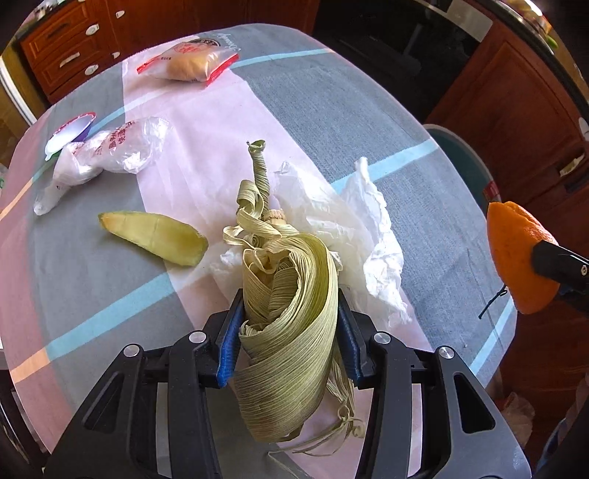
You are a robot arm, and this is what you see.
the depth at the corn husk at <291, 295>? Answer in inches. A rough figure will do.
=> 4 in
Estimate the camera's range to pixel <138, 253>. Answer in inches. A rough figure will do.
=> 5 in
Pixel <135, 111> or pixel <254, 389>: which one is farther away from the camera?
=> pixel <135, 111>
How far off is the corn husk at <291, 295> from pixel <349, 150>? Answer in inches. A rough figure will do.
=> 6 in
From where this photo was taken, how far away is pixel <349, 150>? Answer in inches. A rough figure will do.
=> 7 in
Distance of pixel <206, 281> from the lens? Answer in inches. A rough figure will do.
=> 5 in
